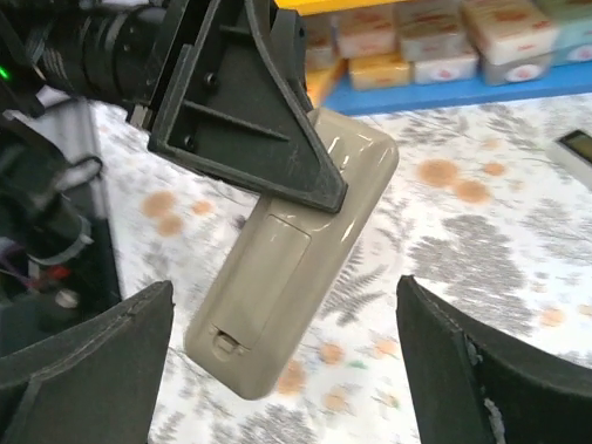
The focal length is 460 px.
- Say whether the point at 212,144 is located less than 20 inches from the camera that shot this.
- Yes.
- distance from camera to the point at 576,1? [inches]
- About 19.9 inches.
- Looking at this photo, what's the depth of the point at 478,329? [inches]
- About 4.0 inches.
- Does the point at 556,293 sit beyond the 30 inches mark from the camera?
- No.
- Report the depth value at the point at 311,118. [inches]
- About 8.2 inches.
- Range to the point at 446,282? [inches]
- About 15.3 inches.
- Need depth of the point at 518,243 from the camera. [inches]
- About 15.8 inches.
